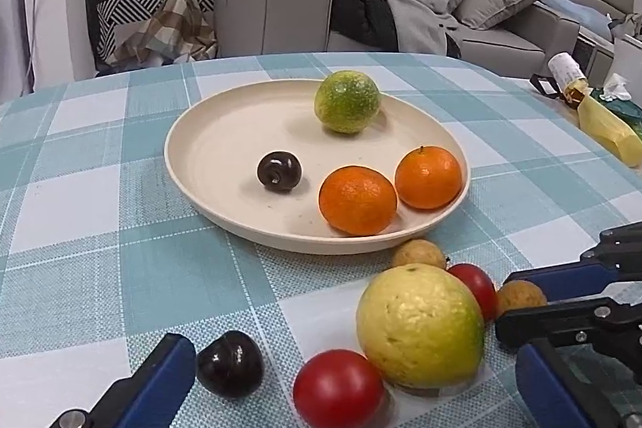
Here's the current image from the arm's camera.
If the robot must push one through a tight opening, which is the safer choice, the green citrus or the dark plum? the dark plum
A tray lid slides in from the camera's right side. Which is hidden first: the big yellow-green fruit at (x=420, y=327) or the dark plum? the big yellow-green fruit
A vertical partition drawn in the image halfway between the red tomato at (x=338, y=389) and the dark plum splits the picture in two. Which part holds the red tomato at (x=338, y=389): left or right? right
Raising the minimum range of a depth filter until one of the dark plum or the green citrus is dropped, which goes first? the dark plum
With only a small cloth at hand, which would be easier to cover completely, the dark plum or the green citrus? the dark plum
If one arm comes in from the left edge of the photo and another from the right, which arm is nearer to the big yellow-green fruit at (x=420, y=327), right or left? right
